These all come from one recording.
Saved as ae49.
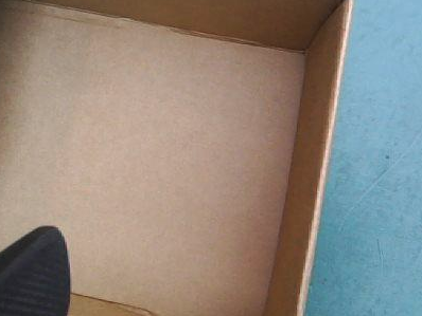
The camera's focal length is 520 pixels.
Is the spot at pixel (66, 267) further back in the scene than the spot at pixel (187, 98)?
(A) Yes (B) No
B
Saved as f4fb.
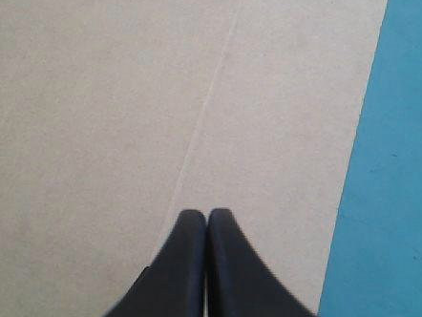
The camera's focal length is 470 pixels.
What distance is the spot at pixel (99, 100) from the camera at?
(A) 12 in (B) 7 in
A
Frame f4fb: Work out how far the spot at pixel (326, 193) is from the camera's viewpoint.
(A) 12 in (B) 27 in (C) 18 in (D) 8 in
A
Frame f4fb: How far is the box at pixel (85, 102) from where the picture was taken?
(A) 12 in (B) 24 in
A
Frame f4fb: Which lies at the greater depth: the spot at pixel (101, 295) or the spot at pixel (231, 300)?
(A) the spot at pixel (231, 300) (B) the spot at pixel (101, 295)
B
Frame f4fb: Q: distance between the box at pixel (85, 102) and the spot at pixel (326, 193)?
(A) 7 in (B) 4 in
A
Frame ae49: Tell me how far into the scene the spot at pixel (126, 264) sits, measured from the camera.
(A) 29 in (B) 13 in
B
